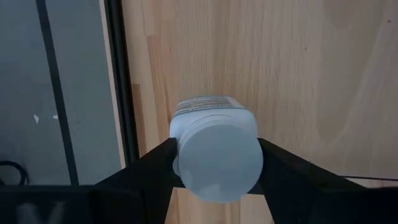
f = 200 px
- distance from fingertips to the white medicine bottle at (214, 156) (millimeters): 20
